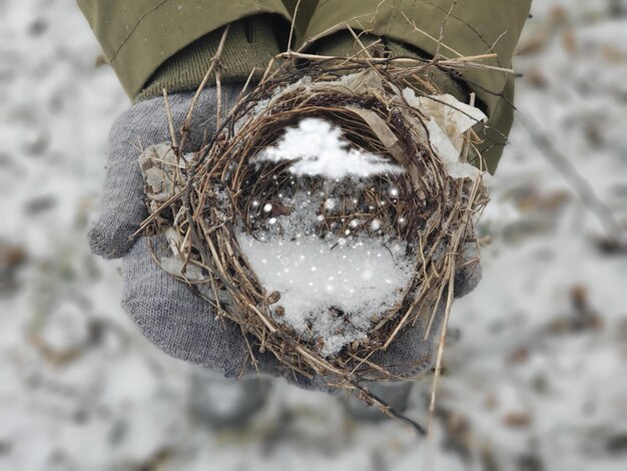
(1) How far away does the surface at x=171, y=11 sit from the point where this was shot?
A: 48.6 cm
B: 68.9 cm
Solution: A
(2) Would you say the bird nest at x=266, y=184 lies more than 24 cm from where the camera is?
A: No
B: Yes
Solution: B
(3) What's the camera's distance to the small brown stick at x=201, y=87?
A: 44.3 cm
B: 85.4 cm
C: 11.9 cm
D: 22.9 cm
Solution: A
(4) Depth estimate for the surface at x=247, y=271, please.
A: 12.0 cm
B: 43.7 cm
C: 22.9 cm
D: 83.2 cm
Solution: B
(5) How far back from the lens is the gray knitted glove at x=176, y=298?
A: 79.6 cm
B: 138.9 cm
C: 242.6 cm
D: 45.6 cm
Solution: D
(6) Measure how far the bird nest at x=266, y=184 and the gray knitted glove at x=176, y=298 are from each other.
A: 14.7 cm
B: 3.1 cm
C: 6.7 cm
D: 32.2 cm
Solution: C
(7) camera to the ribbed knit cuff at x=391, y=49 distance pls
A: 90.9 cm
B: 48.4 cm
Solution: B
